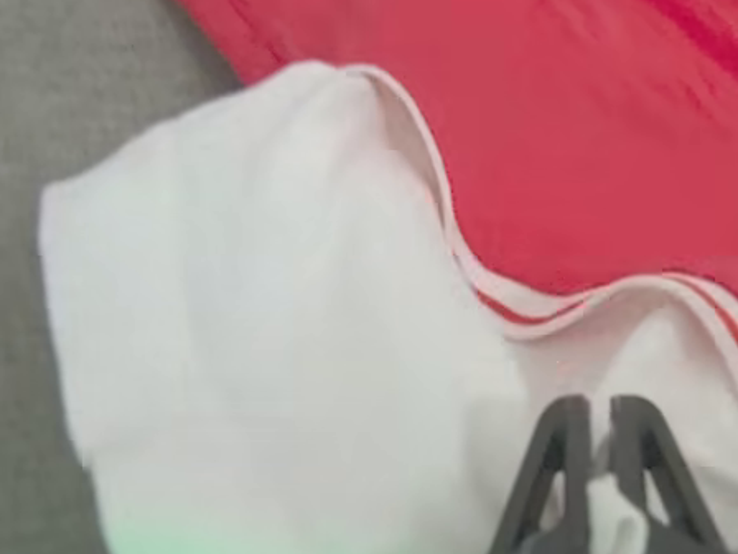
Prompt: What's the additional depth of the point at (10,114) compared with the point at (17,518)? In inches, please. Digits only.
Response: 2.8

Prompt: I want to know how far the point at (23,244) is from the camera. In inches, please. Digits only.
Response: 8.9

Prompt: quick q: the point at (50,446) under 3 inches from the cam? Write 1 for yes and 0 for no.
Response: 0

Prompt: Please report the distance between the lens and the point at (142,0). In inches, please. Digits only.
Response: 12.0

Prompt: Along the viewing direction, how far away is the point at (4,103)? In inches, please. Digits only.
Response: 10.1

Prompt: Find the real distance, not the image one, between the point at (17,518) and the point at (23,244). In inches, please. Digits only.
Response: 2.8

Prompt: So how far is the point at (4,103) from the point at (50,446)? In inches, please. Digits only.
Response: 4.2

Prompt: How far is the point at (142,0) from the point at (10,114)? In inches, please. Digits only.
Response: 2.9

